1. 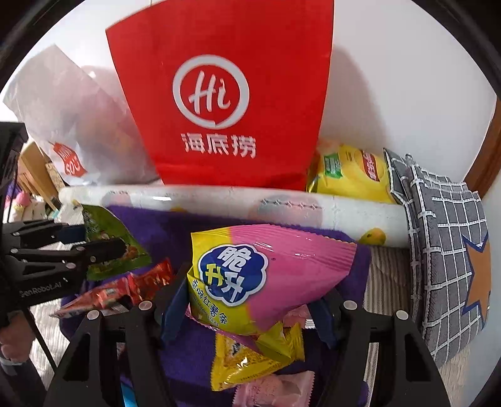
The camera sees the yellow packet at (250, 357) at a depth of 121 mm.
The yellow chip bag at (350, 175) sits 239 mm from the camera.
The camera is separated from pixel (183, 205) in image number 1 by 225 mm.
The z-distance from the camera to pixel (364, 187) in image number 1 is 234 mm.
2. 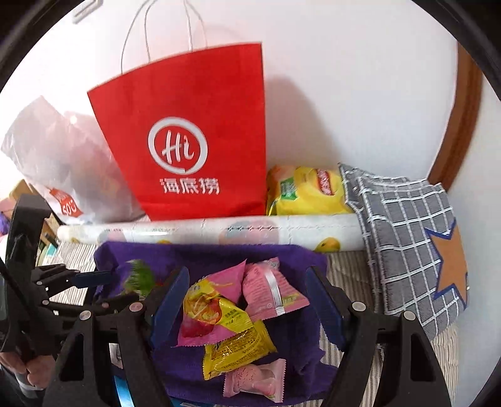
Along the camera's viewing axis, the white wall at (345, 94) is 254 mm out.
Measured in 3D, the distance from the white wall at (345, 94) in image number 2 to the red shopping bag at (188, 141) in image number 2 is 275 mm.
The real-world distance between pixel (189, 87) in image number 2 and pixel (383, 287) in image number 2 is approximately 322 mm.
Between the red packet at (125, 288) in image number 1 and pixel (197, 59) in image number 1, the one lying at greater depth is the red packet at (125, 288) in image number 1.
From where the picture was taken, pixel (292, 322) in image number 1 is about 125 mm away.
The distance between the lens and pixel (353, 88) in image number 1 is 214 mm.
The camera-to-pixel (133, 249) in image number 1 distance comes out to 159 mm.
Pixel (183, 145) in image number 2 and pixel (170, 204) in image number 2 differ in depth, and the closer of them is pixel (183, 145) in image number 2.
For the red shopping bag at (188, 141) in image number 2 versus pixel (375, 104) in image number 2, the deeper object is pixel (375, 104) in image number 2.
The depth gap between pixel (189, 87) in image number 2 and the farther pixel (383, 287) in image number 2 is 29 mm.
